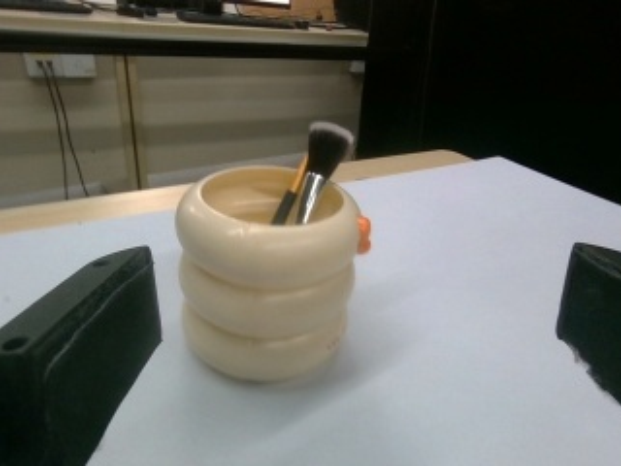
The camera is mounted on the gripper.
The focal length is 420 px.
depth from camera for the metal ferrule at pixel (311, 195)
Give it in m. Answer in JSON. Answer: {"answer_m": 0.25}
Report the point-to-point distance between the metal ferrule at pixel (311, 195) and the surface at (189, 113). Give it in m. Answer in JSON. Answer: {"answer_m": 1.38}
Tell me the distance from the viewpoint to the surface at (363, 109). Give it in m. Answer in JSON. Answer: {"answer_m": 1.46}
Can you tell how far the surface at (154, 220) is from the camera? Give it in m. Answer in JSON. Answer: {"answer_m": 0.39}
The surface at (189, 113) vs the surface at (435, 288): is the first one farther from the camera? Answer in JSON. Answer: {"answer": true}
i need the depth for the surface at (113, 150)
Give it in m. Answer in JSON. Answer: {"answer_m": 1.39}
How much farther away does the surface at (321, 65) sit than the surface at (146, 150)? Give it in m. Answer in JSON. Answer: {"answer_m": 0.26}
How far is the surface at (363, 109) located from the surface at (435, 288)? Give it in m. Answer in JSON. Answer: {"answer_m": 1.22}
